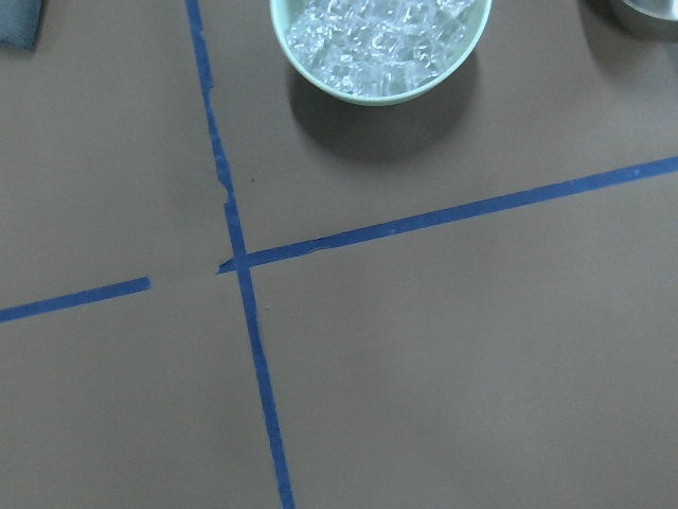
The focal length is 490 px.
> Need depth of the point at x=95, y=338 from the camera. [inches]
14.8 inches
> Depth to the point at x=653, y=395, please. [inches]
13.1 inches
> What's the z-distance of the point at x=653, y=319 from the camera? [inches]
13.1 inches
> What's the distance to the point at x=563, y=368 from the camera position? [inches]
13.4 inches
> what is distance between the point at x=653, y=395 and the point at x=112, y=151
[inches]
16.8 inches
